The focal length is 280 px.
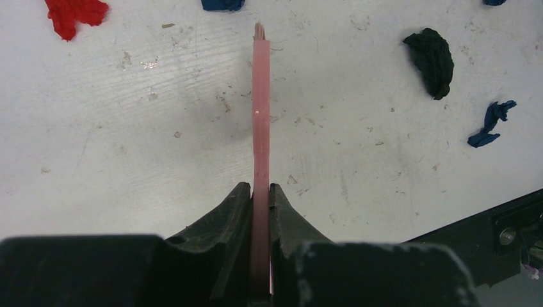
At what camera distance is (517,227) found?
42.9 centimetres

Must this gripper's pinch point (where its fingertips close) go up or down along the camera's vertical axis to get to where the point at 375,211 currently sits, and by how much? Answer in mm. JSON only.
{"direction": "down", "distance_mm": 57}

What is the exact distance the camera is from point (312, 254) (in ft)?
0.109

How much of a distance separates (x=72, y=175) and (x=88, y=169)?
1.7cm

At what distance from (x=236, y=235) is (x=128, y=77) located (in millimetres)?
258

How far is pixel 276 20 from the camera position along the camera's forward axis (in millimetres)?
293

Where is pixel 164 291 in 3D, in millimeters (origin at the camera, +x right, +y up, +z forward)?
(-14, -18, 38)

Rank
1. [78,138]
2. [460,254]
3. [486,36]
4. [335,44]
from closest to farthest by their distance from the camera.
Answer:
[78,138], [335,44], [486,36], [460,254]

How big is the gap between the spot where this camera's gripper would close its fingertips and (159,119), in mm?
191

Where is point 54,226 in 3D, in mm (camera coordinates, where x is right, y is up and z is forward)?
(-234, -75, 297)

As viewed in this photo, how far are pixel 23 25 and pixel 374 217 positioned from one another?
0.439 m

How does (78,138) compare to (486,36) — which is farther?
(486,36)

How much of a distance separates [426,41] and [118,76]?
0.340m

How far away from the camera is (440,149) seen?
37.3 cm

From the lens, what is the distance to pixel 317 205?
356mm

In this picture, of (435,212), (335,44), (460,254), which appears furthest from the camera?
(460,254)

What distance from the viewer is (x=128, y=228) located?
31.4 cm

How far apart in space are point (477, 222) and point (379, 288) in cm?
49.9

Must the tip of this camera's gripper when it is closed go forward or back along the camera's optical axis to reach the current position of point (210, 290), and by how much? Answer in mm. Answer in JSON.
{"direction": "back", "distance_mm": 91}

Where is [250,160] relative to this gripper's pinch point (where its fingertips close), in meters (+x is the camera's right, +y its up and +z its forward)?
(-0.018, 0.012, 0.175)

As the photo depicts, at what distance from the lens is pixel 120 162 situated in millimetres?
296

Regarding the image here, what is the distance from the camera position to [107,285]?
31mm

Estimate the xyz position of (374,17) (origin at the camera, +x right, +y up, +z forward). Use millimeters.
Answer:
(119, 159, 314)

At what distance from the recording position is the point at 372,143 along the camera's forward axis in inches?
13.81

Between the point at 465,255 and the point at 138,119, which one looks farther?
the point at 465,255

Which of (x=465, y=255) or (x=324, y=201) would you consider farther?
(x=465, y=255)

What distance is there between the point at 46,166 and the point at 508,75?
0.569 meters
